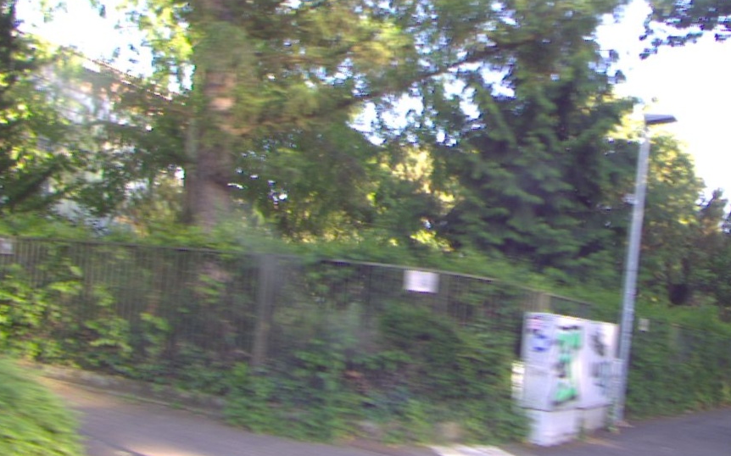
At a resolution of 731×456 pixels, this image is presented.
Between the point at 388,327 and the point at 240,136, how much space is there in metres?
4.84

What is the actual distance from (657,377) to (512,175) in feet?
16.2

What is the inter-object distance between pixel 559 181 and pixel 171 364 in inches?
390

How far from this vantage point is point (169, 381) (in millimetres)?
9841

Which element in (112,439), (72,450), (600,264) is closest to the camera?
(72,450)

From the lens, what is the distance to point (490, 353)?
915 centimetres

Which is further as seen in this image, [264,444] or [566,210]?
[566,210]

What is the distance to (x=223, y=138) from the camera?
1186 centimetres

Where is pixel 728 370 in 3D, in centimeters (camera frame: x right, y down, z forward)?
(913, 341, 2005)

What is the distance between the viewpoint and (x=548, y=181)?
15630mm

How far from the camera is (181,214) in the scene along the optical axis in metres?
26.7

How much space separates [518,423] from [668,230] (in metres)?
32.3

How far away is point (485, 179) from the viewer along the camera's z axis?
16.3 m

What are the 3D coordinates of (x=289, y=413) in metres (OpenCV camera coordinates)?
(-0.78, 1.86, 8.68)

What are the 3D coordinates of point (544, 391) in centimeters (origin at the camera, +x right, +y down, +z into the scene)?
(206, 180, 937)

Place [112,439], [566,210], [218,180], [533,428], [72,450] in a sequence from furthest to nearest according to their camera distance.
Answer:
[566,210], [218,180], [533,428], [112,439], [72,450]

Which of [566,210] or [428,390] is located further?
[566,210]

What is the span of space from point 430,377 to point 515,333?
1311mm

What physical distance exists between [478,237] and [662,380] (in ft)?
13.9

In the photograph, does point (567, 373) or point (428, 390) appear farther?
point (567, 373)

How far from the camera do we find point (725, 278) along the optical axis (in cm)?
4300

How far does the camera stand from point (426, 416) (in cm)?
867

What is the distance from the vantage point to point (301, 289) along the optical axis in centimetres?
1006
